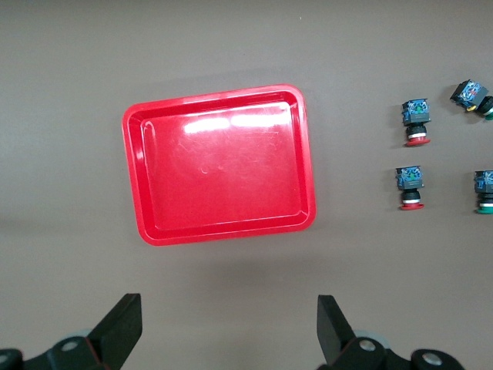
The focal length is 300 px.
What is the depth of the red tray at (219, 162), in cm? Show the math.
Physical size ≈ 33.0 cm
Edge pixels: (130, 178), (310, 154)
Size in the image = sqrt((310 - 130)^2 + (178 - 154)^2) = 182 px
Depth = focal length * physical size / size in the image = 300 * 33.0 / 182 = 54.4 cm
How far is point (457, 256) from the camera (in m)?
0.567
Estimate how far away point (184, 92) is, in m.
0.559
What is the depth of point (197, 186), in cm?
57.3
